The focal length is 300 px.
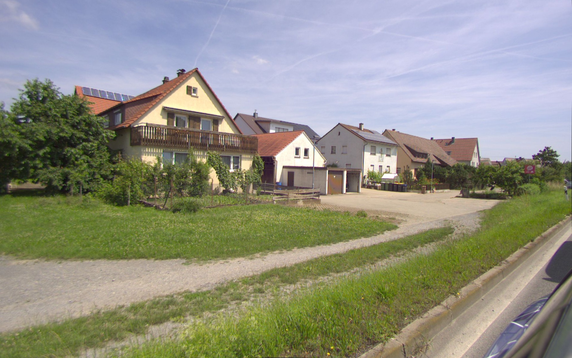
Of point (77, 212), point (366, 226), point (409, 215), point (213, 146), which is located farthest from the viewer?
point (213, 146)

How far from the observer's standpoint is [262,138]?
37.3 m

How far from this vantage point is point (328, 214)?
1238 centimetres

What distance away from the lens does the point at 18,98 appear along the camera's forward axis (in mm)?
16933

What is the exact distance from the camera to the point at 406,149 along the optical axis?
179ft

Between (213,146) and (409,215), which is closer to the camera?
(409,215)

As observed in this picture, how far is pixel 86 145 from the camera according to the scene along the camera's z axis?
18.4 m

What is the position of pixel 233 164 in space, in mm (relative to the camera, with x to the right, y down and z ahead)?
(-3893, -840, 23415)

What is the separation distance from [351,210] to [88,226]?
36.1ft

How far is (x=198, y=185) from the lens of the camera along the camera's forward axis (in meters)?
19.1

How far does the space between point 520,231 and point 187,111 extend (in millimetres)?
20700

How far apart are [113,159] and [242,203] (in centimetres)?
1065

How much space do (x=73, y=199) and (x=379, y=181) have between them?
115 feet

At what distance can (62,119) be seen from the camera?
1745cm

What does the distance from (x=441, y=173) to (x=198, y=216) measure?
48444mm

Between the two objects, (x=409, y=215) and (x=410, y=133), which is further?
(x=410, y=133)

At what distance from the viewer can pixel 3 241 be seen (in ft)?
23.3

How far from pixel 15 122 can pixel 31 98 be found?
178cm

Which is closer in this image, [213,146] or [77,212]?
[77,212]

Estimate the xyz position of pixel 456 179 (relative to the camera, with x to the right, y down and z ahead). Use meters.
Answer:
(28.40, 0.67, 48.15)

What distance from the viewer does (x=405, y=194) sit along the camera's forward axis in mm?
33711

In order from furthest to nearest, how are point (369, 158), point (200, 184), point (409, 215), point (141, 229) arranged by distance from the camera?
point (369, 158), point (200, 184), point (409, 215), point (141, 229)

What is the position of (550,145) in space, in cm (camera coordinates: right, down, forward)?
(5444, -596, 6006)
